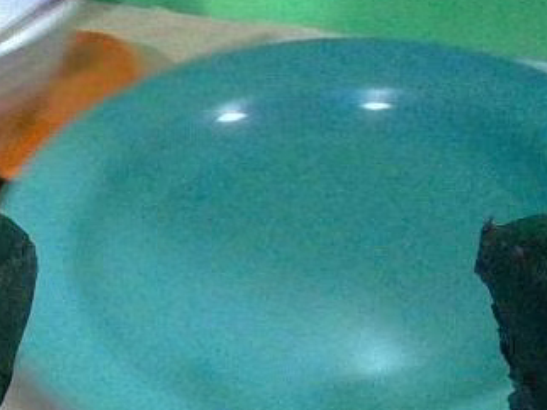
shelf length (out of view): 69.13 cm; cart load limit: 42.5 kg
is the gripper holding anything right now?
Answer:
It doesn't seem to be holding anything, as its dark fingers are open on either side of the view.
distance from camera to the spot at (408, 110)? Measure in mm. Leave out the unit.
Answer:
298
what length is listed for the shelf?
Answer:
The shelf's listed length is 69.13 cm.
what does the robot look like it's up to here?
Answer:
It may be reaching toward the dish in front of it, though the exact task isn't clear from one photo.
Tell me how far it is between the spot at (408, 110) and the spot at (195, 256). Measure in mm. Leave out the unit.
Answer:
116
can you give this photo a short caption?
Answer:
A close-up of a shiny, round teal plate seen between two dark gripper fingers.
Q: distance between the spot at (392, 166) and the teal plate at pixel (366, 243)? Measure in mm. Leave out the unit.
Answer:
45
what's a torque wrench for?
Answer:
It's used to tighten a bolt or nut to a specific torque.
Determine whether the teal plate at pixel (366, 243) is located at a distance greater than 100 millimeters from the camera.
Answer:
Yes.
